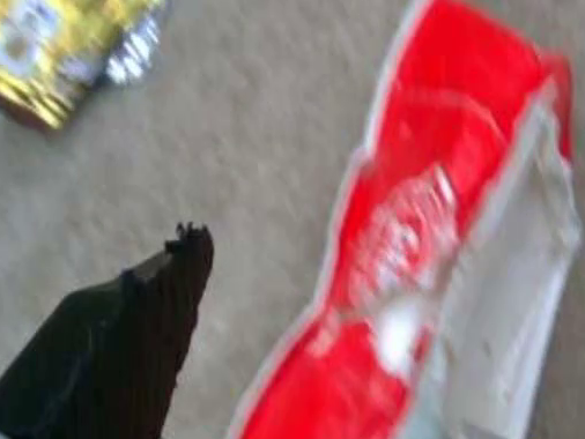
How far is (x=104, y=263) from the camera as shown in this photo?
271 mm

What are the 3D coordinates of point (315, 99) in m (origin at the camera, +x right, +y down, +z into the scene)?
(0.011, -0.039, 0.250)

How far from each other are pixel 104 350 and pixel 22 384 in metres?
0.010

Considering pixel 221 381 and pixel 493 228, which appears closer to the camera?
pixel 493 228

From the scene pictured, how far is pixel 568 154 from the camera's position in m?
0.189

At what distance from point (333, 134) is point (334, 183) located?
1.7 cm

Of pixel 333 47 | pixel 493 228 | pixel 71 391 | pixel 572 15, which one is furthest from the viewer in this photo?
pixel 333 47

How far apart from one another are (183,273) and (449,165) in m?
0.095

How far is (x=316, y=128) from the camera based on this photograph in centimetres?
24.7

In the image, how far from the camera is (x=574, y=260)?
7.55 inches

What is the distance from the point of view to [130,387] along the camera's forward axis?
93 mm

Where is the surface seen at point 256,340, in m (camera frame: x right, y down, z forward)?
(-0.014, 0.037, 0.232)

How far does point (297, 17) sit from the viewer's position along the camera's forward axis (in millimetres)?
265

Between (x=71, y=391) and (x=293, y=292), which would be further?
(x=293, y=292)

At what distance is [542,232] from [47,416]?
156 millimetres

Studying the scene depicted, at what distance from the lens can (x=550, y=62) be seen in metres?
0.182

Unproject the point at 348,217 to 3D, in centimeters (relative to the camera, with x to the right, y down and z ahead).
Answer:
(2.1, 0.0, 21.0)

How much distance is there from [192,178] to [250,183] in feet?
0.093

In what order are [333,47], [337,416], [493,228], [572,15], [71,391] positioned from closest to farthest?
[71,391], [493,228], [337,416], [572,15], [333,47]

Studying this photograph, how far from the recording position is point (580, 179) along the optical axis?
198 millimetres

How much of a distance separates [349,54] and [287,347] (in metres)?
0.102

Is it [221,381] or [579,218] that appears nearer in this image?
[579,218]

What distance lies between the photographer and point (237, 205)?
0.252 metres
